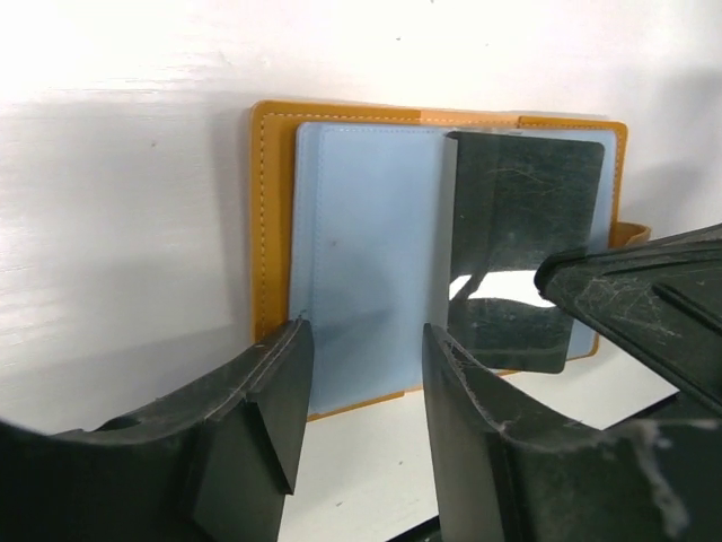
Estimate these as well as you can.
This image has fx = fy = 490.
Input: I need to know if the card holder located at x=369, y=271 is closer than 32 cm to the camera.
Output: yes
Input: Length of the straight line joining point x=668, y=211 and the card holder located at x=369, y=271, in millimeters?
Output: 179 mm
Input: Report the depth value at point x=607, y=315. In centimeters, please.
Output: The depth is 16.0 cm.
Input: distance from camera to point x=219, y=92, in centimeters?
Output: 13.3 cm or so.
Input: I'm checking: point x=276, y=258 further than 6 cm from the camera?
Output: yes
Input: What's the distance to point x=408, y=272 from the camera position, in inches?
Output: Somewhere near 6.7 in.
